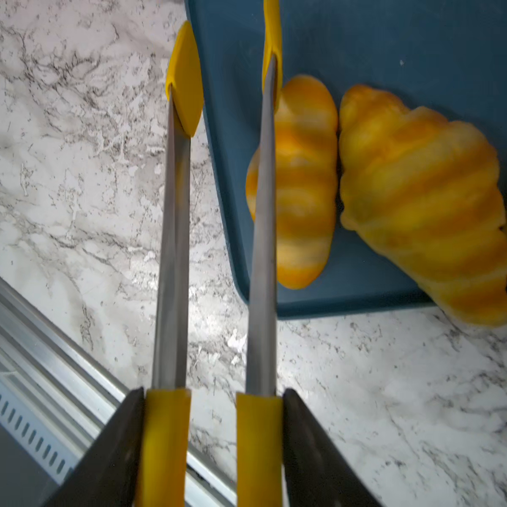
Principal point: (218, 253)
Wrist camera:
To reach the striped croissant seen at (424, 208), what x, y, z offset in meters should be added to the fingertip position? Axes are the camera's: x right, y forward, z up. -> (0.107, 0.049, 0.069)
